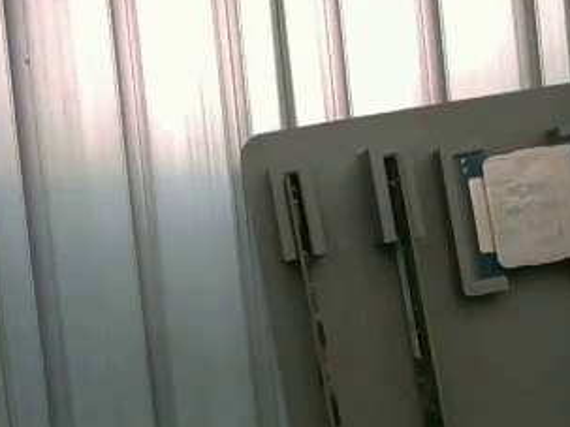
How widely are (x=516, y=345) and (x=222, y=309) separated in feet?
0.380

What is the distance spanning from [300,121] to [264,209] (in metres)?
0.038

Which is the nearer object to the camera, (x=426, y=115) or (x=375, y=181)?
(x=375, y=181)

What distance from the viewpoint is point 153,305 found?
290 millimetres

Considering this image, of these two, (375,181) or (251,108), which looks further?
(251,108)

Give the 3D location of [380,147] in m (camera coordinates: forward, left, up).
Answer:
(0.288, -0.037, 0.025)

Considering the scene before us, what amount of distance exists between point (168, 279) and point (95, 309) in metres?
0.030

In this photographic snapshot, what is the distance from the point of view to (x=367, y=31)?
29.9cm

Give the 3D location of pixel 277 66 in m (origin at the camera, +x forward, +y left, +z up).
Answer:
(0.298, 0.003, 0.057)

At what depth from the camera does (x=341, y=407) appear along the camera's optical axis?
27.9 cm

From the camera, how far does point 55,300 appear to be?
289mm

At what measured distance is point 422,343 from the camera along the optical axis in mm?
266

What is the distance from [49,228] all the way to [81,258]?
1.7 centimetres

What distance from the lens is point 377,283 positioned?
28.2 centimetres

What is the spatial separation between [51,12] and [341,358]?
6.85 inches

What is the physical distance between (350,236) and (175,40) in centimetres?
10.2

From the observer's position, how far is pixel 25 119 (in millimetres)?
296

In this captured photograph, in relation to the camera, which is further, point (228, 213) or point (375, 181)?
point (228, 213)

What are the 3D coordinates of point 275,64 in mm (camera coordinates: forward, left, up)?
(298, 3, 58)

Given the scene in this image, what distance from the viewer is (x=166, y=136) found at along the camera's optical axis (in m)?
0.295

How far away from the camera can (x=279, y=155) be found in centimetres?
28.9
